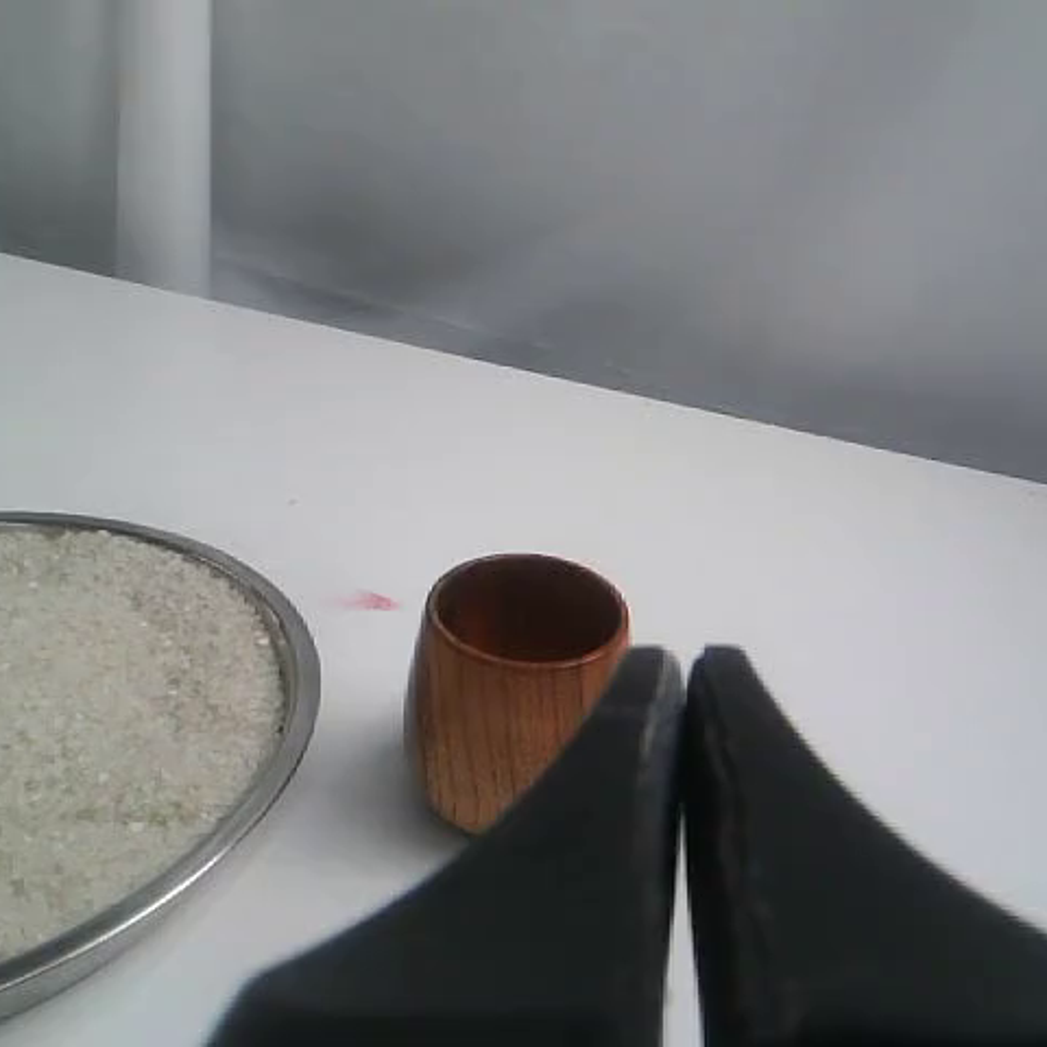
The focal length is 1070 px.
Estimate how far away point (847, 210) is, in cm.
76.7
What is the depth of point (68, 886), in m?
0.293
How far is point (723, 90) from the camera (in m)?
0.754
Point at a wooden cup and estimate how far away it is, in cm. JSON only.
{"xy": [483, 712], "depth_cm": 33.0}
